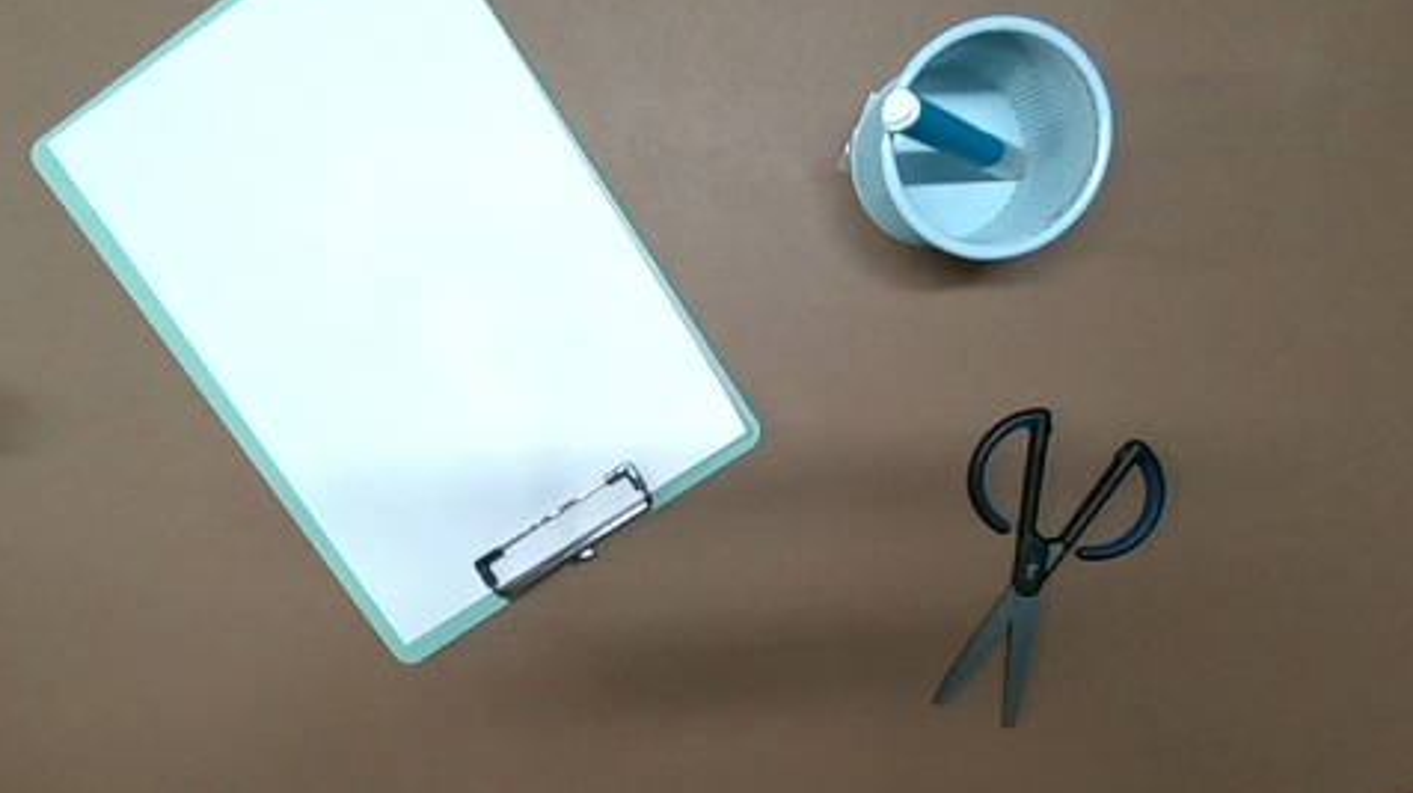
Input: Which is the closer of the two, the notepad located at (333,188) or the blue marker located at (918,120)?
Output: The blue marker
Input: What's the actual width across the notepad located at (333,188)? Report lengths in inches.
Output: About 9 in
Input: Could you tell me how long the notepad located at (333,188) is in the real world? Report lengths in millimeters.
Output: About 305 mm
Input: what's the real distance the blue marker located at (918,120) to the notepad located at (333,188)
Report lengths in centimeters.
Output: About 27 cm
